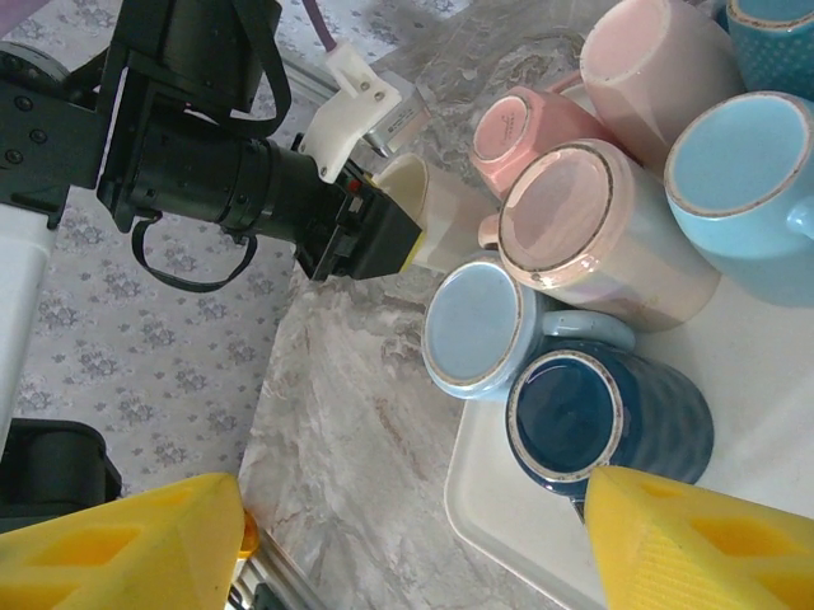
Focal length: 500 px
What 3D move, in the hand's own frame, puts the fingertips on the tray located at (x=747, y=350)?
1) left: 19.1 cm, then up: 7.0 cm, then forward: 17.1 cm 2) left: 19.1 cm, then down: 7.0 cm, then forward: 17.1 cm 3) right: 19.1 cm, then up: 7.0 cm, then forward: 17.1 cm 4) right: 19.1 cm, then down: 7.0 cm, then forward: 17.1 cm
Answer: 4) right: 19.1 cm, then down: 7.0 cm, then forward: 17.1 cm
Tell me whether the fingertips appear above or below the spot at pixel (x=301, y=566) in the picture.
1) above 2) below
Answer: 1) above
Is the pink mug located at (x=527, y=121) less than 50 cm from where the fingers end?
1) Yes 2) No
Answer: 1) Yes
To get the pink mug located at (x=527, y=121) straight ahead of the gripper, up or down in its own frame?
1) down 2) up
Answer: 2) up
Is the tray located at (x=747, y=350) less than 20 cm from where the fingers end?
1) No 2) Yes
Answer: 1) No
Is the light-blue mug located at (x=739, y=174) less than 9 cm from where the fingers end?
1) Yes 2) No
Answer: 2) No
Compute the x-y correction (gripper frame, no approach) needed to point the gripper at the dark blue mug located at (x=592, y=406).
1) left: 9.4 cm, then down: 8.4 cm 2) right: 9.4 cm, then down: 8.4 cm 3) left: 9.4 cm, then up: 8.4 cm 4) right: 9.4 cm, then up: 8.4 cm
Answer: 2) right: 9.4 cm, then down: 8.4 cm
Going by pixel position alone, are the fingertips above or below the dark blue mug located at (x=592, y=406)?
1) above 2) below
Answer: 2) below
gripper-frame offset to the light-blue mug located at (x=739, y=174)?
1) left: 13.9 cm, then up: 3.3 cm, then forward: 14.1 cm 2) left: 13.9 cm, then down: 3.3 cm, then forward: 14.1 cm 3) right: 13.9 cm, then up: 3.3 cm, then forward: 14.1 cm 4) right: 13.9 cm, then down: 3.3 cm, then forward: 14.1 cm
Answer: 3) right: 13.9 cm, then up: 3.3 cm, then forward: 14.1 cm
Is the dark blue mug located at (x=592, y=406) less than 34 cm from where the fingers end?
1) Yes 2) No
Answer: 1) Yes
